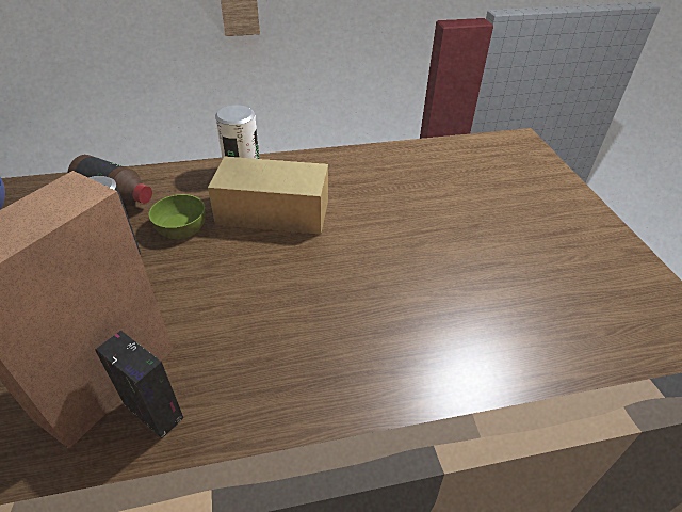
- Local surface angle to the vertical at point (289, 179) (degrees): 90
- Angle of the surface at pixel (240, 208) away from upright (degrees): 0
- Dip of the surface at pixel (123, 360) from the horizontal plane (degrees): 0
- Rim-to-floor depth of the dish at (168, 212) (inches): 1.2
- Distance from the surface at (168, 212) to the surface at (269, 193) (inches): 7.4
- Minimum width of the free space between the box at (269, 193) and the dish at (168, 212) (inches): 0.4
